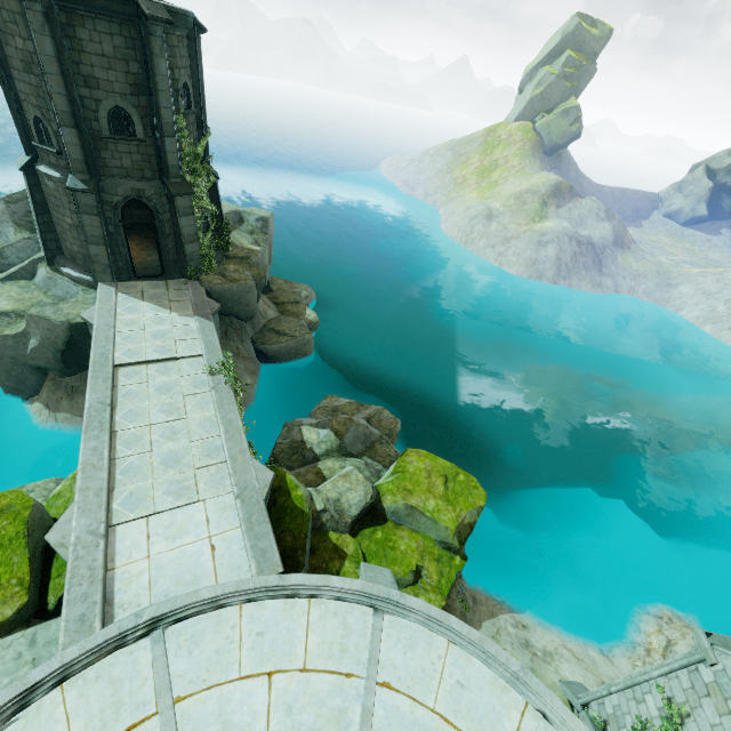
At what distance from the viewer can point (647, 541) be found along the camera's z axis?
17.1 metres

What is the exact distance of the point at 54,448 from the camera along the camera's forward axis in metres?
15.8

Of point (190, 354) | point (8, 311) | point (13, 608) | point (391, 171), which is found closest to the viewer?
point (13, 608)

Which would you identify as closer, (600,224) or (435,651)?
(435,651)

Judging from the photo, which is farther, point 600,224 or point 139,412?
point 600,224

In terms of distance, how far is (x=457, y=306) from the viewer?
38406 millimetres

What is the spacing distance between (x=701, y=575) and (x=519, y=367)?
2146 cm

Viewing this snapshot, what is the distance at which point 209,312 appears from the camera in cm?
1578

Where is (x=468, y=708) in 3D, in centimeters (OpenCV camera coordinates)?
(204, 678, 722)

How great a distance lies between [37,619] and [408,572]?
30.3 feet

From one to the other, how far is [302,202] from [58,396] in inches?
2125

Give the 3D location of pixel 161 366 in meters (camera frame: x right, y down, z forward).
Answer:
(-7.31, 0.02, 13.10)

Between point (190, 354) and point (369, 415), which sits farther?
point (369, 415)

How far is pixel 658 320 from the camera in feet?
131

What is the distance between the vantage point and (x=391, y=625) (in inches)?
318

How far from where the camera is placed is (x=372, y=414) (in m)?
18.6

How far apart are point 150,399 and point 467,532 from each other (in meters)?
11.7

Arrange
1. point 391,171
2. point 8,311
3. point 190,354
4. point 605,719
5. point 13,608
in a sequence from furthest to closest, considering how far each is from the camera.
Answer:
point 391,171
point 8,311
point 190,354
point 605,719
point 13,608

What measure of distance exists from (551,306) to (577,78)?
137 feet

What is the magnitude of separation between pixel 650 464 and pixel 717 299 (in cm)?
2396

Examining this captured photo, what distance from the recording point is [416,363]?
1473 inches

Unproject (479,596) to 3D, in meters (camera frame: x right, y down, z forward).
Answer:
(4.19, 8.52, 13.47)

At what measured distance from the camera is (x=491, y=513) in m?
18.4
